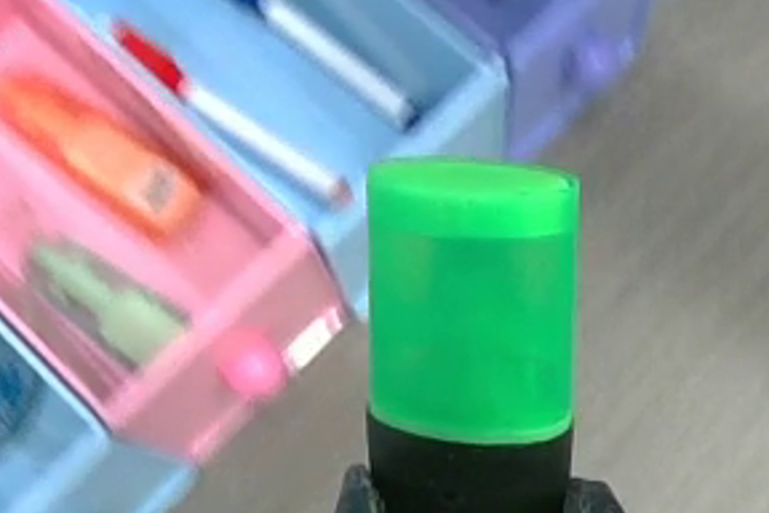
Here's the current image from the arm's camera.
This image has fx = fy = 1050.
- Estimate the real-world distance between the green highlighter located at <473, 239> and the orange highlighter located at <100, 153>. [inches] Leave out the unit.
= 11.0
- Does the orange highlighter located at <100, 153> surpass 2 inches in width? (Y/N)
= N
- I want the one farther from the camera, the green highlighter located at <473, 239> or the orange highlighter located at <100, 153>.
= orange highlighter
